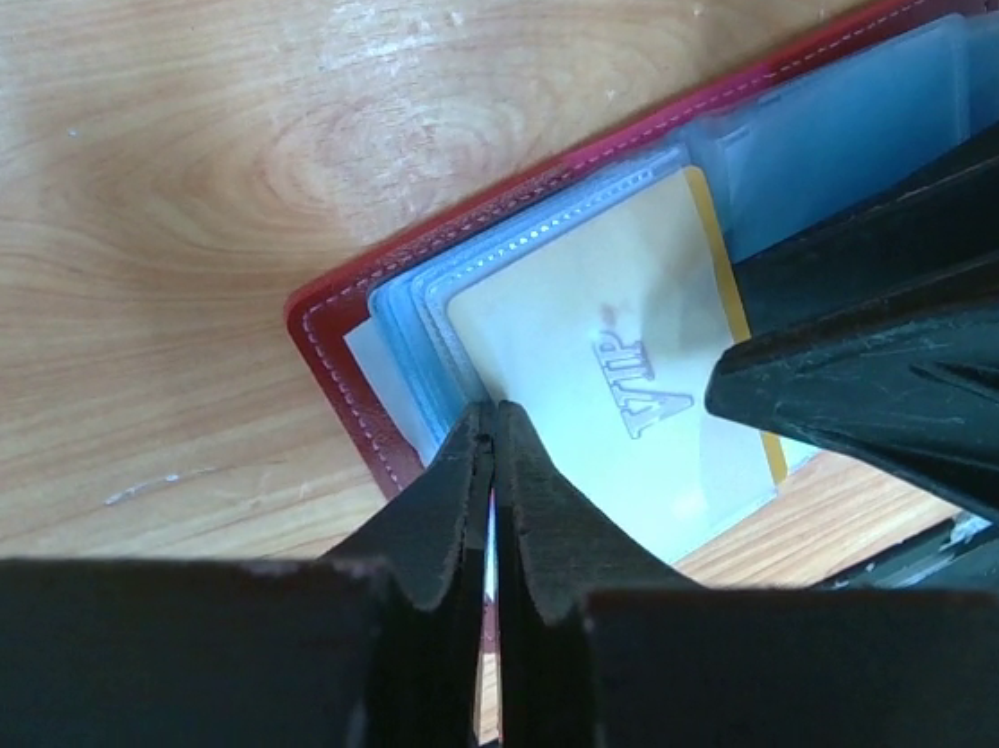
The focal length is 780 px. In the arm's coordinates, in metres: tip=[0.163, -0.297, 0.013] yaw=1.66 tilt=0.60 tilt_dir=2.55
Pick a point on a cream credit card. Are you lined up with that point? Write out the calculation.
Cream credit card: at (603, 338)
Spot straight below the gripper: (472, 392)
Gap right in the image ≈ 0.021 m
Gap up in the image ≈ 0.014 m
Image right, in the arm's axes = (cos(yaw), sin(yaw)) = (cos(1.66), sin(1.66)) = (-0.089, 0.996)
Image up, in the arm's axes = (-sin(yaw), cos(yaw)) = (-0.996, -0.089)
Move = gap right · image right + gap up · image up = 0.021 · (-0.089, 0.996) + 0.014 · (-0.996, -0.089) = (-0.016, 0.020) m
Target = tip + move = (0.163, -0.297) + (-0.016, 0.020) = (0.147, -0.277) m
Distance to move = √((-0.016)² + 0.020²) = 0.026 m
Lined up (within 0.02 m)? 0.026 ≥ 0.02, so no
